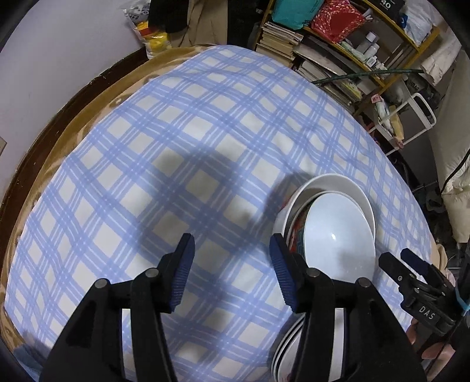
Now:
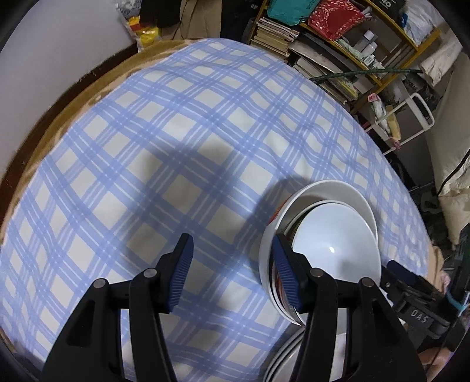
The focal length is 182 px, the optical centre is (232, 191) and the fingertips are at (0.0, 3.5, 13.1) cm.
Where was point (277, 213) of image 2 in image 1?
[286, 204]
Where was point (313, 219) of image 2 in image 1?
[315, 207]
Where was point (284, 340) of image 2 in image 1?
[292, 322]
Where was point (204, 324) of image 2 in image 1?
[219, 303]
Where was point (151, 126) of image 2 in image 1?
[172, 127]
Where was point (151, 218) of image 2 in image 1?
[175, 206]
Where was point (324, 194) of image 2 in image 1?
[325, 186]
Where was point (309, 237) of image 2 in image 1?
[314, 223]
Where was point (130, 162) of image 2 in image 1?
[155, 158]
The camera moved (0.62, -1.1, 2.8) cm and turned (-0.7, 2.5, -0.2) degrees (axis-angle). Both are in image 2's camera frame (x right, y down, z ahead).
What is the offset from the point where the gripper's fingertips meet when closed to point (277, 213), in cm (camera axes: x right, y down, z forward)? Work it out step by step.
In image 1: (286, 204)
Lens distortion: too large to triangulate
Estimated depth ≈ 15.5 cm
Right of the camera ≈ 4.0 cm
Down from the camera ≈ 2.0 cm
From the fingertips = (right, down, depth) − fingertips = (4.0, 2.0, 15.5) − (0.0, 3.5, 13.1) = (4.0, -1.5, 2.4) cm
Would the fingertips close on that exact spot? no
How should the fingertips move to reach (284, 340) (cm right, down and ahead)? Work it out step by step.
In image 1: (292, 322)
Lens distortion: too large to triangulate
Estimated depth ≈ 14.9 cm
Right of the camera ≈ 6.0 cm
Down from the camera ≈ 17.1 cm
From the fingertips = (right, down, depth) − fingertips = (6.0, 17.1, 14.9) − (0.0, 3.5, 13.1) = (6.0, 13.6, 1.8) cm
Would the fingertips close on that exact spot? no
